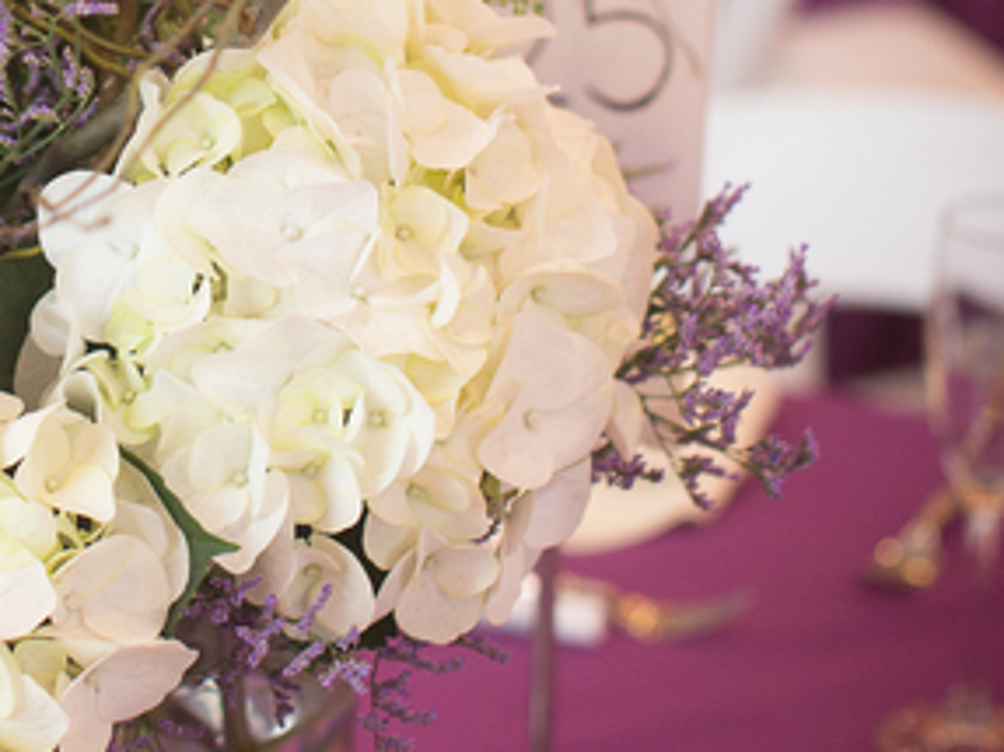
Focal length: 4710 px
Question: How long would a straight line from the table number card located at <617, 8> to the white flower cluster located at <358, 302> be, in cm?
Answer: Estimated: 28 cm.

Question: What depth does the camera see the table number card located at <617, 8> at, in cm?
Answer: 133 cm or so.

